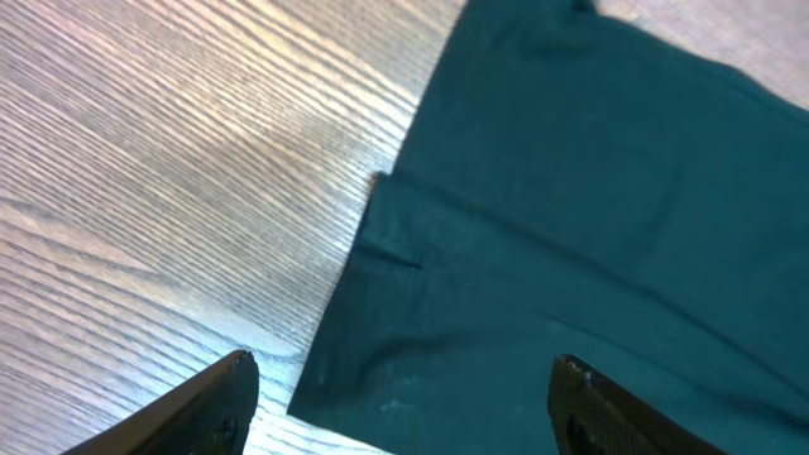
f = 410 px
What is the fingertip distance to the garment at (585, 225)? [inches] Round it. approximately 8 inches
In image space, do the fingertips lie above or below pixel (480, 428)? above
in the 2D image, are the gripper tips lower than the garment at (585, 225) yes
